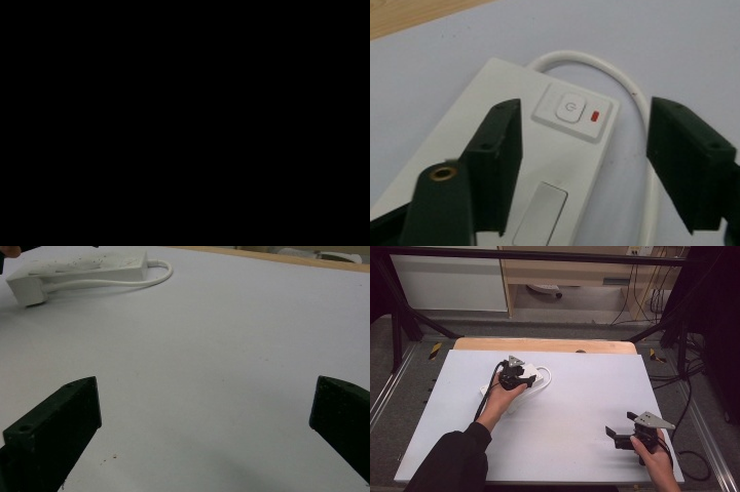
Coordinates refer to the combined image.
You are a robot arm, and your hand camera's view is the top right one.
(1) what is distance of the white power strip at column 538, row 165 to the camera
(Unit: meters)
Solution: Its depth is about 0.14 meters.
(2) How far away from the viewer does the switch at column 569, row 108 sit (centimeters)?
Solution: 16 centimeters, roughly.
